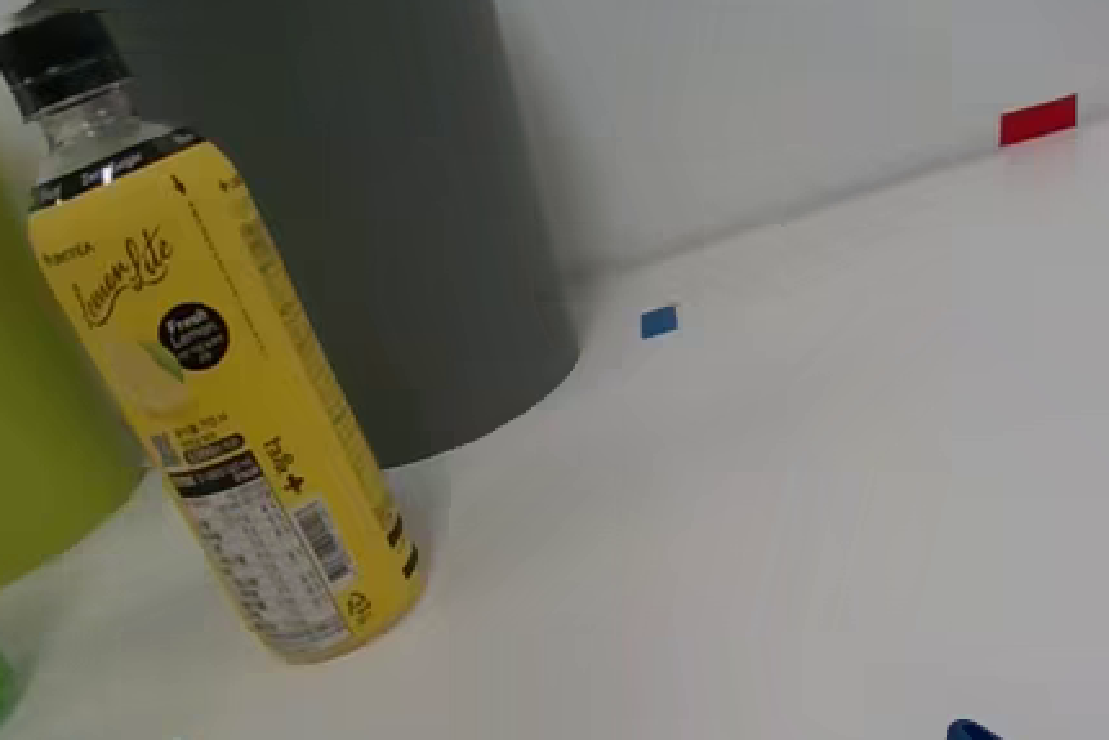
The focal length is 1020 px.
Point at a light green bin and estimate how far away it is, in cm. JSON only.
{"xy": [9, 390], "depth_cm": 49.2}
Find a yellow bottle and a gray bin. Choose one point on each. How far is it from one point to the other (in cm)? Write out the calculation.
Yellow bottle: pixel (228, 390), depth: about 29.6 cm
Gray bin: pixel (344, 158), depth: about 39.9 cm
Offset across the image: about 10.0 cm
Depth offset = 39.9 - 29.6 = 10.3 cm
Total distance = sqrt(offset across the image^2 + depth offset^2) = sqrt(10.0^2 + 10.3^2) = 14.4 cm
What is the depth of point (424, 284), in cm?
43.0
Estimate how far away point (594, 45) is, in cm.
55.7
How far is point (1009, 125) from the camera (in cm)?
58.1
